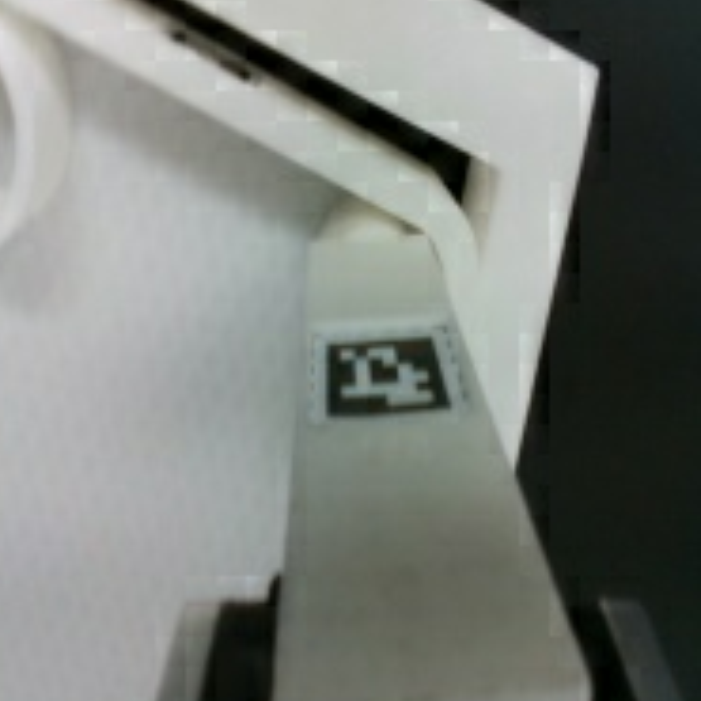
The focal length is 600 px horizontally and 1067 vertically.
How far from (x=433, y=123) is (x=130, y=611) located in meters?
0.13

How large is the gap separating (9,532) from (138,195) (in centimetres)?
7.4

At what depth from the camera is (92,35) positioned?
0.15 meters

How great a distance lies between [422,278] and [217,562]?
10.7cm

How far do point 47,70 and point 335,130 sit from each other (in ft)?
0.24

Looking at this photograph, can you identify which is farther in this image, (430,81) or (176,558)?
(176,558)

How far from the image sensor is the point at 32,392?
0.18 meters

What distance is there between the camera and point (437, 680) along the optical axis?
6.4 centimetres

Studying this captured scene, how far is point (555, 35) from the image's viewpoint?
0.576ft

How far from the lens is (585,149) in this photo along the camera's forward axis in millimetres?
182

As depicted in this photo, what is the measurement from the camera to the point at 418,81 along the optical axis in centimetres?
14.9

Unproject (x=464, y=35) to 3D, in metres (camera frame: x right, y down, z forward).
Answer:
(0.028, -0.044, 0.147)

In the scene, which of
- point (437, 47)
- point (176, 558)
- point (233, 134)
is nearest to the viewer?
point (437, 47)

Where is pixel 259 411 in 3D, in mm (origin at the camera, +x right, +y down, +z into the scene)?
(-29, 11, 189)

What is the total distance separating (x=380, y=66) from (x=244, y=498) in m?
0.09

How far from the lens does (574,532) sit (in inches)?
8.09

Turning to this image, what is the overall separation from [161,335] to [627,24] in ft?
0.49

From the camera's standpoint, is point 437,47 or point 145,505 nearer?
point 437,47

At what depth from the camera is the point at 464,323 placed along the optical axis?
161 mm

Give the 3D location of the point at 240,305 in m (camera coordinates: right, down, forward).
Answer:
(-0.033, -0.008, 0.183)

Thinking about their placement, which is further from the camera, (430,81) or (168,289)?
(168,289)

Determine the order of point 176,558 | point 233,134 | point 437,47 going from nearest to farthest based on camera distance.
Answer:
point 437,47 → point 233,134 → point 176,558

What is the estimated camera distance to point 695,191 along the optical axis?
187 mm
